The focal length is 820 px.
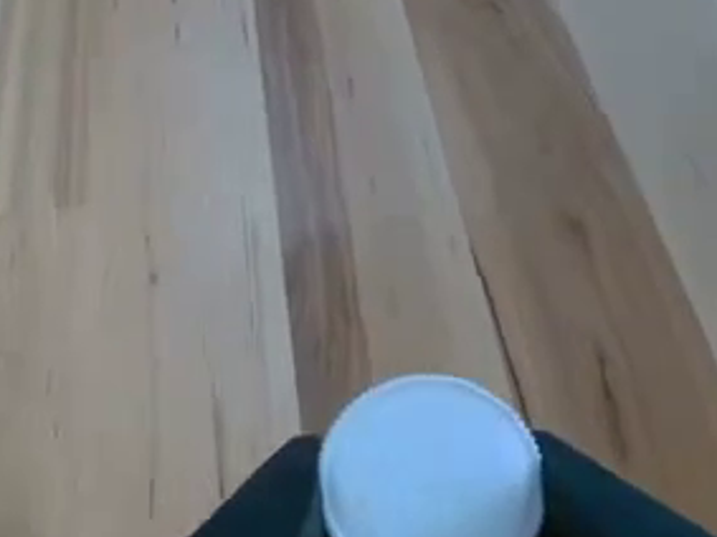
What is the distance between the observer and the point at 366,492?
87 mm

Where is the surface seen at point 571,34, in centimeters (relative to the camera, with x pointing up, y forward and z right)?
(6.6, 23.6, 6.0)

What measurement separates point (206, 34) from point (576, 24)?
0.351ft

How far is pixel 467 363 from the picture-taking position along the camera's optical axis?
0.569 ft

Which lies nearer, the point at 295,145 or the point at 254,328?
the point at 254,328

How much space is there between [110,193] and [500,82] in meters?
0.108

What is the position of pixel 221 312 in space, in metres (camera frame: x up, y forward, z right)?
(-0.010, 0.185, -0.031)

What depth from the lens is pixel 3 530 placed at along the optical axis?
0.156 metres

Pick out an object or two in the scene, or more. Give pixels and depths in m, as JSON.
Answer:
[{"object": "white cap", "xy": [431, 507], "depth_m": 0.086}]

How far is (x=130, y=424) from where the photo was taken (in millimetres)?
169

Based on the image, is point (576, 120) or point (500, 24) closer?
point (576, 120)

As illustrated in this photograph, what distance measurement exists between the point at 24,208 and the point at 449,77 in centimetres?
11.8

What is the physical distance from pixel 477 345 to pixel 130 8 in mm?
157

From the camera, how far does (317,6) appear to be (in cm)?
25.1

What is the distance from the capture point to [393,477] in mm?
88

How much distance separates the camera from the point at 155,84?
234 millimetres

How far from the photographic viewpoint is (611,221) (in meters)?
0.195

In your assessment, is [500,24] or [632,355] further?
[500,24]
